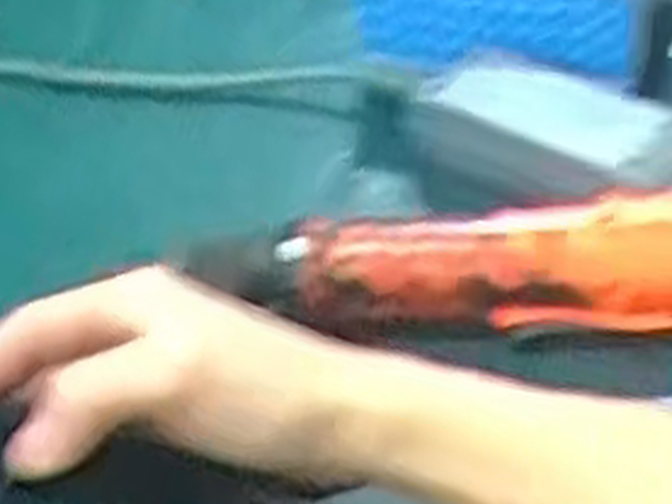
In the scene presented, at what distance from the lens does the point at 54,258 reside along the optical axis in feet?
2.04

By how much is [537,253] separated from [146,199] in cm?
20.3

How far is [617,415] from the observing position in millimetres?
414

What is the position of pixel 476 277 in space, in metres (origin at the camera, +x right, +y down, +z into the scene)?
(0.053, 0.009, 0.518)

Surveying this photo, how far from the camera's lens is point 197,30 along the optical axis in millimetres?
741

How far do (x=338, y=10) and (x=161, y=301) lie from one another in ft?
0.85

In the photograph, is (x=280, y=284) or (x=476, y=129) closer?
(x=280, y=284)

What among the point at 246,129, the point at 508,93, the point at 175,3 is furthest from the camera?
the point at 175,3

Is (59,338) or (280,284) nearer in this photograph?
(59,338)

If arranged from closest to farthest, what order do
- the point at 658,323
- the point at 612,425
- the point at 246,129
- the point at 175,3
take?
the point at 612,425 < the point at 658,323 < the point at 246,129 < the point at 175,3

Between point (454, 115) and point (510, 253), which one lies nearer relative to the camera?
point (510, 253)

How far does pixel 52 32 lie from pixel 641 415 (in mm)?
516

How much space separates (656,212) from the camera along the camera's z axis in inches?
20.08

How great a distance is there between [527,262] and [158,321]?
0.15 metres

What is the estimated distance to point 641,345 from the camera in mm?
515

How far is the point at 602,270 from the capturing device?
511mm

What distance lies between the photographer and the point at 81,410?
404 mm

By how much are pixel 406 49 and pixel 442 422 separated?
0.878 ft

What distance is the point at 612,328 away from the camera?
516 millimetres

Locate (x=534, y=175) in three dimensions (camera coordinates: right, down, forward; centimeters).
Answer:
(8.3, -3.2, 57.8)

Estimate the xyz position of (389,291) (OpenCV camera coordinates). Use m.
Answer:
(0.020, 0.015, 0.525)

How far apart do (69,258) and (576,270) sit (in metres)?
0.23

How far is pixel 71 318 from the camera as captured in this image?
44.4cm
